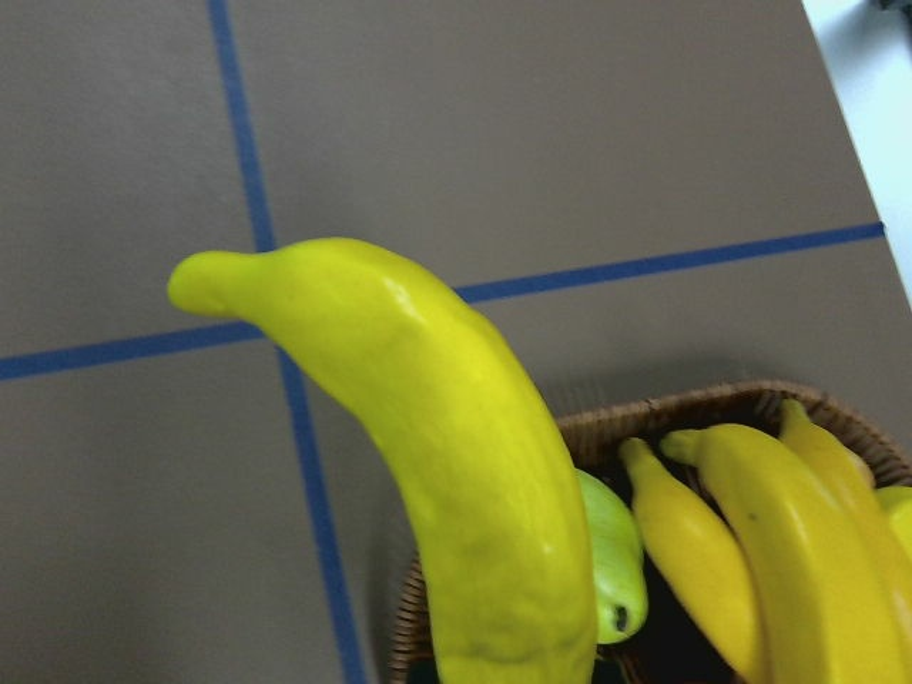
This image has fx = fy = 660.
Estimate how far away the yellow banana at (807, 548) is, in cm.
24.3
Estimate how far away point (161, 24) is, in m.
0.356
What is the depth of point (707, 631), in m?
0.259
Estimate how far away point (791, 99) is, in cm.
42.2
